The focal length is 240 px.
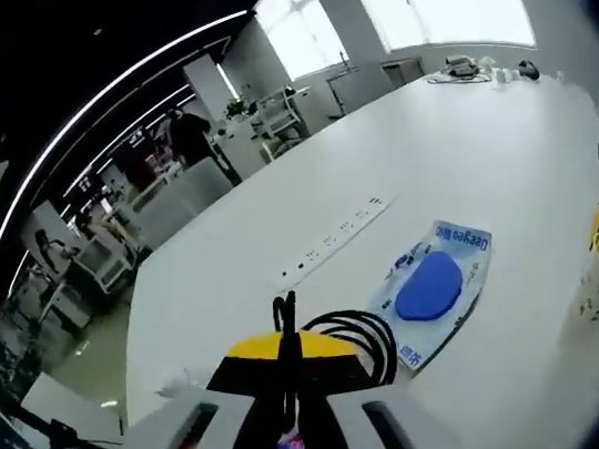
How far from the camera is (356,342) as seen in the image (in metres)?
0.251

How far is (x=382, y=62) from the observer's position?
207.3cm

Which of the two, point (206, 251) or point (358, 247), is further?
point (206, 251)

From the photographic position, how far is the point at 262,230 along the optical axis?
0.566 metres

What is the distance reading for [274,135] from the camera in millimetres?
3067

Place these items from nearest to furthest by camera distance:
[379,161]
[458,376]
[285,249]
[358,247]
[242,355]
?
[242,355] < [458,376] < [358,247] < [285,249] < [379,161]

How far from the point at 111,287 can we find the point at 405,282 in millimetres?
2747

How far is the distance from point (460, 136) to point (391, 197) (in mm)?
317

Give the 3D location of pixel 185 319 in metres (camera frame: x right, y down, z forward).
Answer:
(-0.245, 0.206, 0.435)

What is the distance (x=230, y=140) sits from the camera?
2.780 meters

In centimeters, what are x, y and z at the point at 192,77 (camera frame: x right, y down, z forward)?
(-253.0, -357.6, 439.3)

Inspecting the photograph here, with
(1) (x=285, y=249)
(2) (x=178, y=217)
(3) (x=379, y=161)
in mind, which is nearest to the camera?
(1) (x=285, y=249)

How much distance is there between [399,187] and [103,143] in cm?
631.7

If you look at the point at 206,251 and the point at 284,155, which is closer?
the point at 206,251

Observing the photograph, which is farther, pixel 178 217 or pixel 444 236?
pixel 178 217

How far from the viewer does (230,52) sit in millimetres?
4682

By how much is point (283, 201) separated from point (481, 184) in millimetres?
487

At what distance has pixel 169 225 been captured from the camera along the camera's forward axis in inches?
35.16

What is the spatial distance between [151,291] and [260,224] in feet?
1.340

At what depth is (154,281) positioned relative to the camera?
636 mm

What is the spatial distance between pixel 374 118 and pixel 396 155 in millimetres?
380

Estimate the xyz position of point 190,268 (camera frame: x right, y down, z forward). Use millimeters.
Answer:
(-299, 121, 585)

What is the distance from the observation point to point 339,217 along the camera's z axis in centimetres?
46.9
